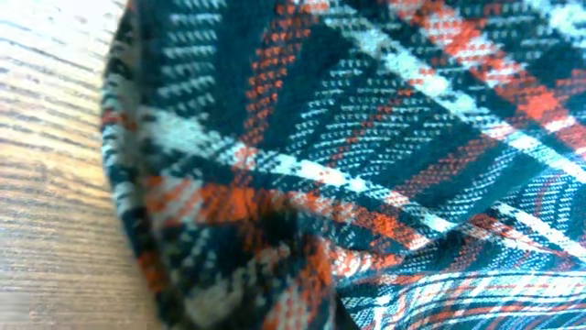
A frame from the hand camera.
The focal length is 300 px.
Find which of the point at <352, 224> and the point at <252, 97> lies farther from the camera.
The point at <352, 224>
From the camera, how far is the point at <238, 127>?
Roughly 6.8 cm
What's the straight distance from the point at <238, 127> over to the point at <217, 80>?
Roughly 1.2 cm
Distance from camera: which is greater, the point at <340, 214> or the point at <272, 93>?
The point at <340, 214>
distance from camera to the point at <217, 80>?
Roughly 6.2 cm
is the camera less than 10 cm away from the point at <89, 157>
Yes
